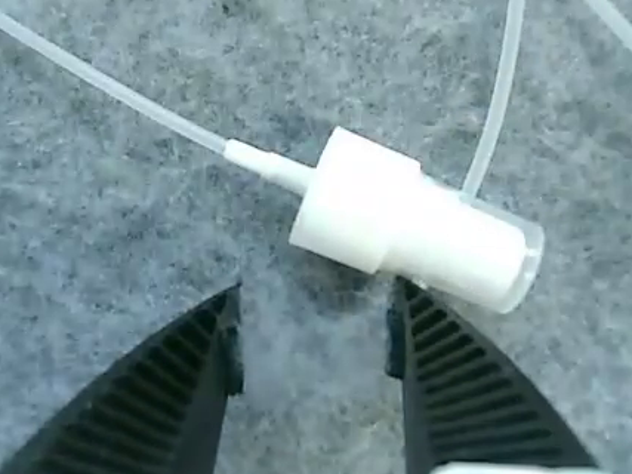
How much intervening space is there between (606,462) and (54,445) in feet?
0.336

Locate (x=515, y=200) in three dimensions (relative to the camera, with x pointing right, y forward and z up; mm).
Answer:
(39, 135, 7)

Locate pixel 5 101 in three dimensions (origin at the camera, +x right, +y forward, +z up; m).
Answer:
(-0.065, 0.135, 0.028)

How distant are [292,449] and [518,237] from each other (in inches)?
2.37

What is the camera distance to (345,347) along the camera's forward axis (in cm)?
13.5

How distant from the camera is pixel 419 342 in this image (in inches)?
4.42

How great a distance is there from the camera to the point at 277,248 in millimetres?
135

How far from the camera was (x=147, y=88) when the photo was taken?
13.5cm

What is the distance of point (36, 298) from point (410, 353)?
3.04 inches

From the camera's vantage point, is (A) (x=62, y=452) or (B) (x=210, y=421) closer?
(A) (x=62, y=452)

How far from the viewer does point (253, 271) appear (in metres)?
0.135

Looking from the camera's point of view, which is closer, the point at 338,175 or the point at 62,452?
the point at 62,452

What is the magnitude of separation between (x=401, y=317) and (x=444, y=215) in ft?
0.066

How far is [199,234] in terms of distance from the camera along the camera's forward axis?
0.135 metres

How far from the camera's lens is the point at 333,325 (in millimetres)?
135

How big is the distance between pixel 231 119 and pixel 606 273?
8.0cm

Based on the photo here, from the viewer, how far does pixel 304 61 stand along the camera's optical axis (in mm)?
135

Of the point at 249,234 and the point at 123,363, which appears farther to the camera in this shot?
the point at 249,234

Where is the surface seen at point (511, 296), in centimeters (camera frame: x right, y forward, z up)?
(3.6, 12.7, -1.1)

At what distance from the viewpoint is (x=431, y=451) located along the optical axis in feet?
0.295

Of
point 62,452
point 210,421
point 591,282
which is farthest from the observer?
point 591,282

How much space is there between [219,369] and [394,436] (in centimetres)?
4.1

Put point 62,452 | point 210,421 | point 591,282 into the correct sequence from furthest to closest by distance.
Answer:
point 591,282 → point 210,421 → point 62,452
